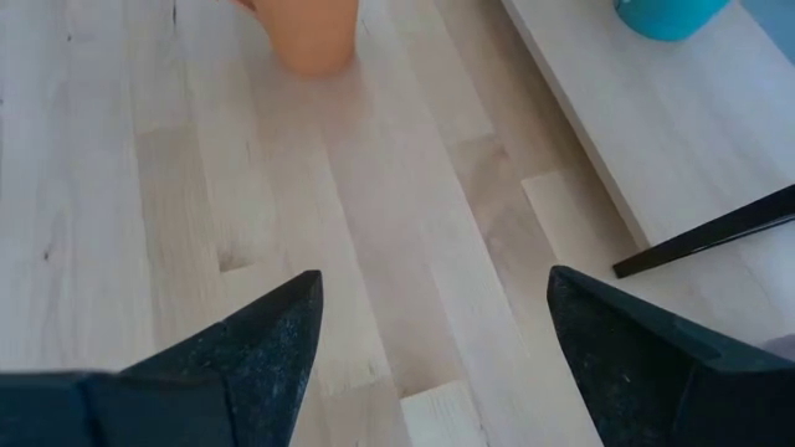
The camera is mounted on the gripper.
Input: Can you see if the orange mug near x=311, y=30 is left of the fingertips? Return a boolean.
Output: true
Input: Could you estimate how far the orange mug near x=311, y=30 is from the camera? Roughly is fine.
Output: 0.30 m
Input: For pointing straight at the orange mug near x=311, y=30, is the needed shift up or down in the camera frame?
Output: up
